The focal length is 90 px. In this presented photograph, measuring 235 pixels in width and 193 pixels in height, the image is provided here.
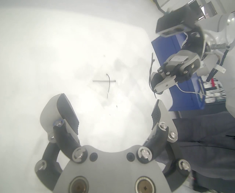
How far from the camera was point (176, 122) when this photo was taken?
0.78 meters

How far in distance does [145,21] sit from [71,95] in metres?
2.84

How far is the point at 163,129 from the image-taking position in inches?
3.18

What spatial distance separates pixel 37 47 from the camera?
223 mm

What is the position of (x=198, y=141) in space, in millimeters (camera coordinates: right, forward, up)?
(614, 590, -330)

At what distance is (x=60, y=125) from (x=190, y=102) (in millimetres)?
838

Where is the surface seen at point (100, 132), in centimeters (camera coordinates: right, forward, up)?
(-4.5, 28.3, -11.7)

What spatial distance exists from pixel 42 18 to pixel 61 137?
36.7 cm

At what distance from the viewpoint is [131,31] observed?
50.2cm

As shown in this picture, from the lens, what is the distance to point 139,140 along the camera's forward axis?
381mm

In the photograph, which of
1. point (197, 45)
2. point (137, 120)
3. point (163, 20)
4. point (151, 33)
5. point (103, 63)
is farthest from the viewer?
point (151, 33)

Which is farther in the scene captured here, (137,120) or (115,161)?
(137,120)

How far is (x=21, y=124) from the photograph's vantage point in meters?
0.18

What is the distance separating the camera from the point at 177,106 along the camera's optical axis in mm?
703

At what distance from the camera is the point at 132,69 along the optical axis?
445 millimetres

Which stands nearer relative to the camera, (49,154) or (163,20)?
(49,154)

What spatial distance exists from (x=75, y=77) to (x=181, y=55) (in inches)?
11.83

